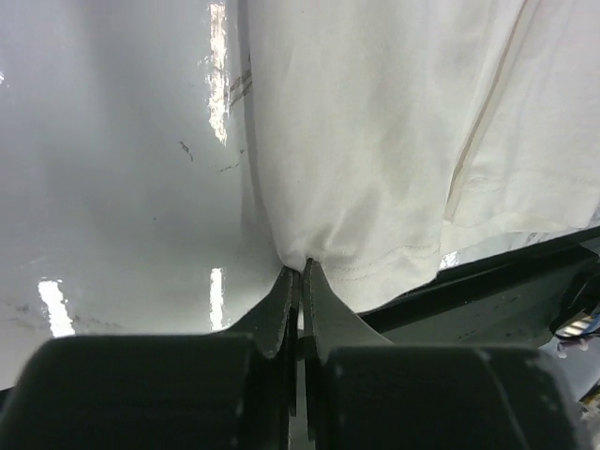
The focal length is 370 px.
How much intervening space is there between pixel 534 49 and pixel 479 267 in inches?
5.68

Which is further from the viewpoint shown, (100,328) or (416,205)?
(416,205)

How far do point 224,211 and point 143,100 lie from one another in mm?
42

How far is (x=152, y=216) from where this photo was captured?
11.1 cm

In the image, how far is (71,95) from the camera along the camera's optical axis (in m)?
0.09

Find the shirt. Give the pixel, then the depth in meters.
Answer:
(375, 141), 0.126 meters

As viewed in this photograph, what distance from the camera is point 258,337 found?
78 mm

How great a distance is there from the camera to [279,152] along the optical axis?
11.3cm

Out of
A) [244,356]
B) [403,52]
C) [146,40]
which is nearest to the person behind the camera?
[244,356]

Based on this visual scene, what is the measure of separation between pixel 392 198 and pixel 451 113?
0.123ft

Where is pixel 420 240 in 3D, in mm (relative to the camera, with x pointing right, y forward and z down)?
(50, 160, 6)

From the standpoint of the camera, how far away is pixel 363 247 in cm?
14.5

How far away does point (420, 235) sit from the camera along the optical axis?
0.16 meters

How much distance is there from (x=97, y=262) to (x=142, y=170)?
33 millimetres

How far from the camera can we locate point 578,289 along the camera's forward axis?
1.048 ft

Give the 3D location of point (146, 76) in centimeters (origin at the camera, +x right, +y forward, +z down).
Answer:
(-4.0, 9.1, -3.7)

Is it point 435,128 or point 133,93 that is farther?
point 435,128

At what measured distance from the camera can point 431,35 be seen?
115mm
